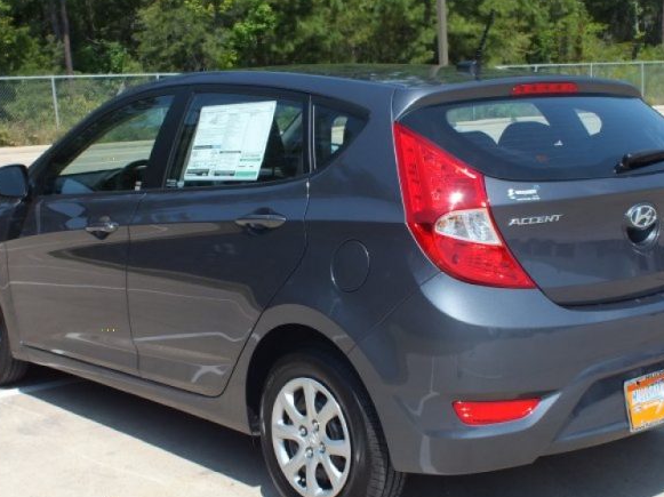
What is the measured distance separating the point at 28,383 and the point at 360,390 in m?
3.10

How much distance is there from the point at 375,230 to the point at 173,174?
1.34m

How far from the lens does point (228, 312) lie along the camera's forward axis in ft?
15.1

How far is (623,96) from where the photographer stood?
4817mm

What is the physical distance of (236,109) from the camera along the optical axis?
4.90 m

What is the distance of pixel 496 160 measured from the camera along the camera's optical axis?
4059mm

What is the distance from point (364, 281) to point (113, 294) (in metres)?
1.68

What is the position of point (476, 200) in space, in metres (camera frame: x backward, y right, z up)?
(-3.94, 0.50, 0.17)

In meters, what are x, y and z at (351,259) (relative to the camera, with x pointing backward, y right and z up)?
(-4.09, 0.07, -0.04)

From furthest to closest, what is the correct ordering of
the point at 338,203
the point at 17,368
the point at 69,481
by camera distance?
the point at 17,368 > the point at 69,481 > the point at 338,203

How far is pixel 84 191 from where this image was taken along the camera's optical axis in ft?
18.4

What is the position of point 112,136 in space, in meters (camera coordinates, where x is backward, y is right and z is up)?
(-5.63, -1.09, 0.55)

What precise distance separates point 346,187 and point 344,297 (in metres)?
0.42

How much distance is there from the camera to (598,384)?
4031 millimetres

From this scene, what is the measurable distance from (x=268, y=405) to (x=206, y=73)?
5.29 ft

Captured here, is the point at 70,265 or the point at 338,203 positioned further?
the point at 70,265

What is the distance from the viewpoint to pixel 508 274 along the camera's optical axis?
393 centimetres

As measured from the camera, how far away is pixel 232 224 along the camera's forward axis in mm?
4600

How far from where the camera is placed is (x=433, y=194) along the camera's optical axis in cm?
397

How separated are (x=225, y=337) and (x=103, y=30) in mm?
50257

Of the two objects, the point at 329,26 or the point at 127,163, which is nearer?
the point at 127,163

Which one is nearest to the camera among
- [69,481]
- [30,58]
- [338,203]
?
[338,203]
